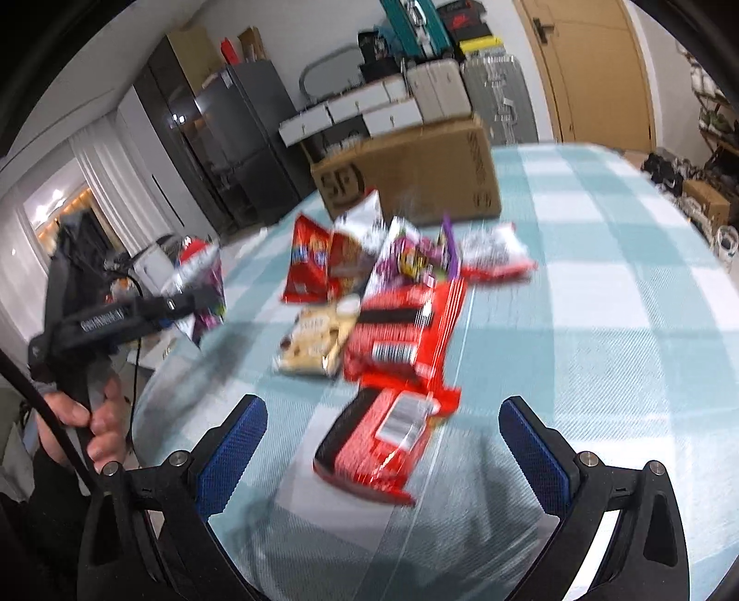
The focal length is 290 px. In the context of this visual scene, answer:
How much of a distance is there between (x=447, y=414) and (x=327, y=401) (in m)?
0.09

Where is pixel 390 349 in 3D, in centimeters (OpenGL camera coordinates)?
(0.5, -1.9, -17.1)

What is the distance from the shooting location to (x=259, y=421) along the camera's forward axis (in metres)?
0.10

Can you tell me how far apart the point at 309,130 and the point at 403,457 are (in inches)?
87.14

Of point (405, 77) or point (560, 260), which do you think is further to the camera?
point (405, 77)

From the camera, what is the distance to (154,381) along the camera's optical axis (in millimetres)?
346

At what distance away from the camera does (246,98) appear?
5.094 ft

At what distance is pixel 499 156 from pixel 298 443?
1.914 ft

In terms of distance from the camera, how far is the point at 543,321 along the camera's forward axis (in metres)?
0.18

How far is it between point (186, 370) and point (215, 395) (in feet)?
0.38

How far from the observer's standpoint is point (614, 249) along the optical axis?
0.20 m

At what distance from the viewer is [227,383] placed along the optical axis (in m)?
0.27

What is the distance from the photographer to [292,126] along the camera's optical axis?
1.70 metres

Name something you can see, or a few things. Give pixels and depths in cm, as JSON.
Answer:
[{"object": "red snack pack", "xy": [379, 444], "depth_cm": 13.0}]

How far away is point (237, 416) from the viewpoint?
0.09 metres

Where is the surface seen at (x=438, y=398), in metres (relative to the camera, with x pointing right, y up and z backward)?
(0.032, -0.045, -0.154)

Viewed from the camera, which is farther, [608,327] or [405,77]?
[405,77]

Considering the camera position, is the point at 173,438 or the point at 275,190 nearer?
the point at 173,438
